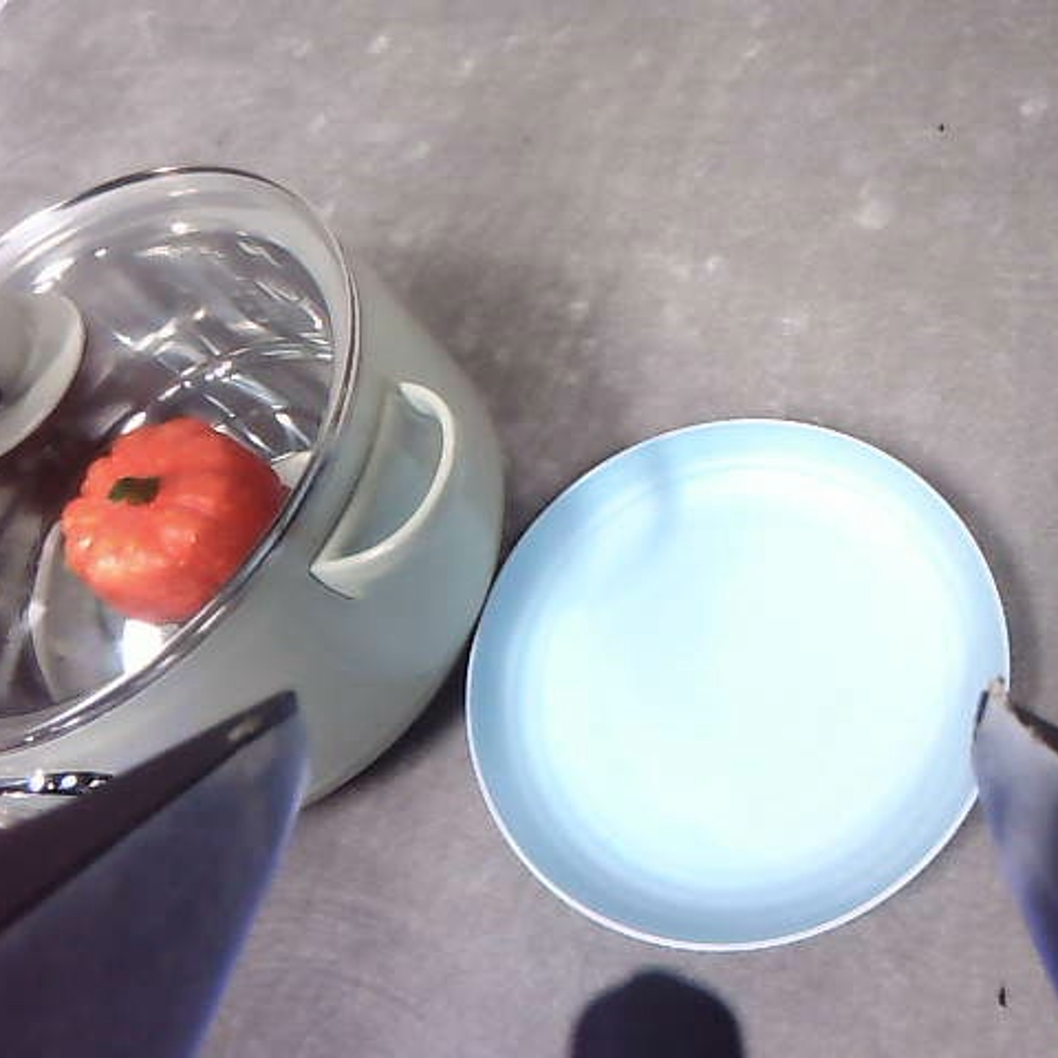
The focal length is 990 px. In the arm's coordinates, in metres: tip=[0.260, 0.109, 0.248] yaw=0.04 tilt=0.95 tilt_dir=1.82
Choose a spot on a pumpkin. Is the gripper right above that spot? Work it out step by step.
Pumpkin: at (170, 512)
Going straight down, the gripper lands at: (830, 970)
Offset right in the picture ~ -0.213 m
Offset up in the picture ~ 0.145 m
Picture right, in the arm's axes = (cos(yaw), sin(yaw)) = (cos(0.04), sin(0.04)) = (0.999, 0.040)
Picture up, in the arm's axes = (-sin(yaw), cos(yaw)) = (-0.040, 0.999)
Move = offset right * picture right + offset up * picture up = -0.213 * (0.999, 0.040) + 0.145 * (-0.040, 0.999) = (-0.219, 0.136) m
New position = tip + move = (0.260, 0.109) + (-0.219, 0.136) = (0.041, 0.245) m
Distance to move = sqrt((-0.219)**2 + 0.136**2) = 0.258 m
Lined up (within 0.02 m)? 0.258 >= 0.02, so no
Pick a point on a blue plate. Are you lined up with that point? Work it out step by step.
Blue plate: at (739, 649)
Going straight down, the gripper lands at: (830, 970)
Offset right in the picture ~ -0.023 m
Offset up in the picture ~ 0.113 m
Picture right, in the arm's axes = (cos(yaw), sin(yaw)) = (cos(0.04), sin(0.04)) = (0.999, 0.040)
Picture up, in the arm's axes = (-sin(yaw), cos(yaw)) = (-0.040, 0.999)
Move = offset right * picture right + offset up * picture up = -0.023 * (0.999, 0.040) + 0.113 * (-0.040, 0.999) = (-0.027, 0.112) m
New position = tip + move = (0.260, 0.109) + (-0.027, 0.112) = (0.233, 0.221) m
Distance to move = sqrt((-0.027)**2 + 0.112**2) = 0.115 m
Lined up (within 0.02 m)? 0.115 >= 0.02, so no
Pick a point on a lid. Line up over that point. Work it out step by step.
Lid: at (206, 276)
Going straight down, the gripper lands at: (830, 970)
Offset right in the picture ~ -0.221 m
Offset up in the picture ~ 0.254 m
Picture right, in the arm's axes = (cos(yaw), sin(yaw)) = (cos(0.04), sin(0.04)) = (0.999, 0.040)
Picture up, in the arm's axes = (-sin(yaw), cos(yaw)) = (-0.040, 0.999)
Move = offset right * picture right + offset up * picture up = -0.221 * (0.999, 0.040) + 0.254 * (-0.040, 0.999) = (-0.231, 0.245) m
New position = tip + move = (0.260, 0.109) + (-0.231, 0.245) = (0.029, 0.354) m
Distance to move = sqrt((-0.231)**2 + 0.245**2) = 0.337 m
Lined up before the move (within 0.02 m)? 0.337 >= 0.02, so no
